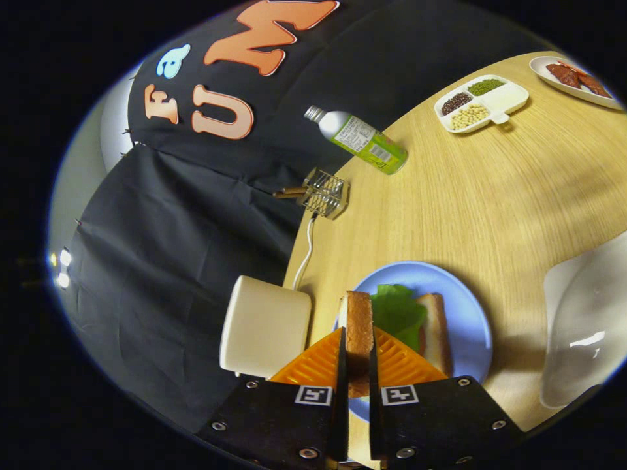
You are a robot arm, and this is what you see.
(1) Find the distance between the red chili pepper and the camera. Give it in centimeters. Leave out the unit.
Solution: Red chili pepper not visible
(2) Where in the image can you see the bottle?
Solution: [363, 140]
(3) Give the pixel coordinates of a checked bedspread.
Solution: Checked bedspread not visible
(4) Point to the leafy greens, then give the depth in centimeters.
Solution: [398, 313], 17.0 cm
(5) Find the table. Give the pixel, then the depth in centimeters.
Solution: [510, 189], 13.6 cm
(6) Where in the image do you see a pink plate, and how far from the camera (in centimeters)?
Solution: Not visible
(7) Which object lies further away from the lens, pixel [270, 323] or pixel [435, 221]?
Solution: pixel [270, 323]
